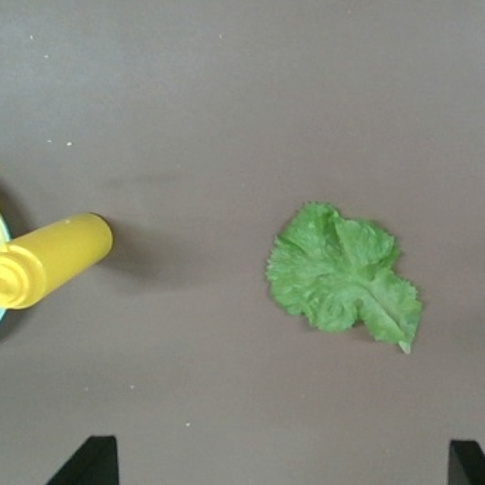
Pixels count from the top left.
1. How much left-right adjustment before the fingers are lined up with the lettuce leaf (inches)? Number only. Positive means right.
0.7
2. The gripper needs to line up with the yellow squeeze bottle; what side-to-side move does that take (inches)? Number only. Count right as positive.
-7.6
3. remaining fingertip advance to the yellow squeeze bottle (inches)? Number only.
9.2
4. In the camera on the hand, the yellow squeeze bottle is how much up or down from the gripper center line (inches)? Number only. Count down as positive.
-0.8
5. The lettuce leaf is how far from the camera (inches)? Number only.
20.7
